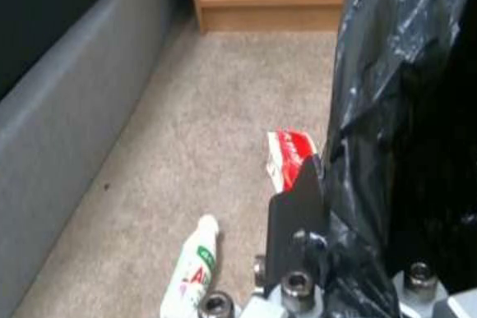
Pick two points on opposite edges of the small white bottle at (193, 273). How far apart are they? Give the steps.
Physical size ≈ 4.7 cm
Opposite edges: (175, 267), (211, 280)
Apparent size = √((211 - 175)² + (280 - 267)²) = 38 px
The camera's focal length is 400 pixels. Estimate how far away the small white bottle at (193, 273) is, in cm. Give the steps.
Depth = focal length × physical size / apparent size = 400 × 4.7 / 38 = 49.5 cm
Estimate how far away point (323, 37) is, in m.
0.92
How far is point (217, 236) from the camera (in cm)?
60.9
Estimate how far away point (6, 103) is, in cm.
52.8
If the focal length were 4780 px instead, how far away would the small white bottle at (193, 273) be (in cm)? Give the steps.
Depth = focal length × physical size / apparent size = 4780 × 4.7 / 38 = 591.2 cm
